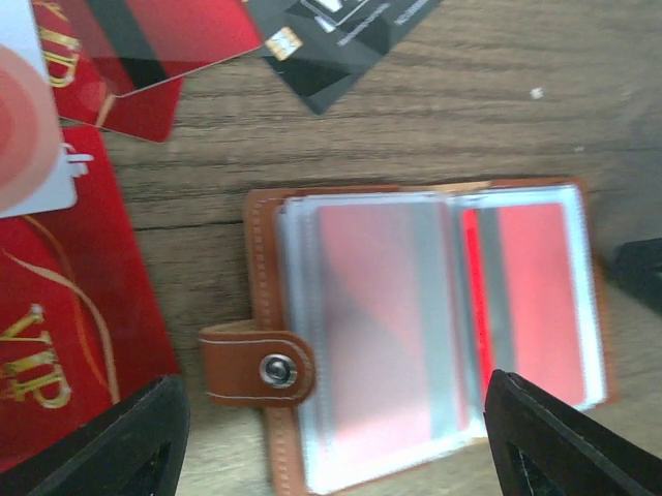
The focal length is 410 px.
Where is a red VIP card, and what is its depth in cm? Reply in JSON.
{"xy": [141, 43], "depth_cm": 12.7}
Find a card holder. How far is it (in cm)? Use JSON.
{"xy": [336, 314], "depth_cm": 13.3}
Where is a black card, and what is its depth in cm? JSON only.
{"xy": [323, 43], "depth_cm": 15.0}
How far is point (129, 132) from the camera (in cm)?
12.5
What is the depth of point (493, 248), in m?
0.157
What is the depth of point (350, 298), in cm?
13.5
